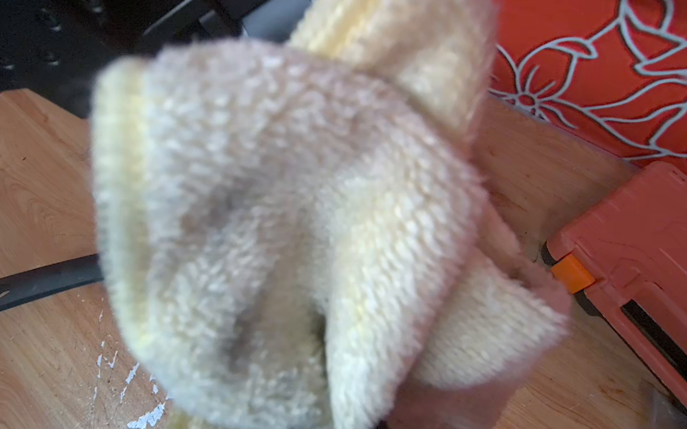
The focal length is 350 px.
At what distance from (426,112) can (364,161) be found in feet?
0.05

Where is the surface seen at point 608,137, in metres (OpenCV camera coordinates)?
(0.383, -0.105, 0.509)

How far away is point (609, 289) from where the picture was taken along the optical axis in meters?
0.37

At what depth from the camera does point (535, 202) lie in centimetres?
47.3

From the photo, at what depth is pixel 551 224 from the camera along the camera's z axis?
18.10 inches

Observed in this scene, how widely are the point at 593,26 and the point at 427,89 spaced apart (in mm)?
506

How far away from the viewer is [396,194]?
0.200 ft

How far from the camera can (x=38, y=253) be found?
451 millimetres

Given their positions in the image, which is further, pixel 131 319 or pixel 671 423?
pixel 671 423

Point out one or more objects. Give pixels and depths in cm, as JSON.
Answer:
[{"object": "cloth", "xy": [284, 232], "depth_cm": 6.3}]

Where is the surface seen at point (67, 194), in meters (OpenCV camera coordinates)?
(-0.389, -0.027, 0.490)

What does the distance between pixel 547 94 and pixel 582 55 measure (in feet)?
0.24

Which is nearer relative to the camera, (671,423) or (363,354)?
(363,354)

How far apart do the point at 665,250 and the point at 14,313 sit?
743 millimetres

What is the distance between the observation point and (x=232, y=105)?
0.05 m

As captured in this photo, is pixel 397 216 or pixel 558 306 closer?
pixel 397 216

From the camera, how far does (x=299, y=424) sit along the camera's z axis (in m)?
0.07

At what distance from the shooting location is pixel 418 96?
6.3 centimetres
